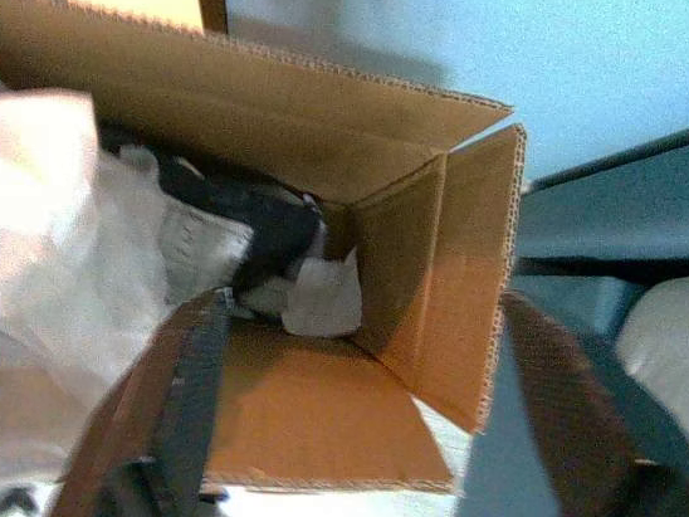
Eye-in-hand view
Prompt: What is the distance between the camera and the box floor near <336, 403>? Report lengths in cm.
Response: 35.4

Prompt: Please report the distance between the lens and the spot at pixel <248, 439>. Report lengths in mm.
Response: 285

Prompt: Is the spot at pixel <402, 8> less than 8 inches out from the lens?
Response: No.

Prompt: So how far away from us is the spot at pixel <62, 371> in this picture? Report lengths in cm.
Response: 22.2

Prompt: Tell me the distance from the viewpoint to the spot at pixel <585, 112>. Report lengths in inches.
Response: 18.7

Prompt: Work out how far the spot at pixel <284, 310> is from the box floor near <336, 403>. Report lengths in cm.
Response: 19.9

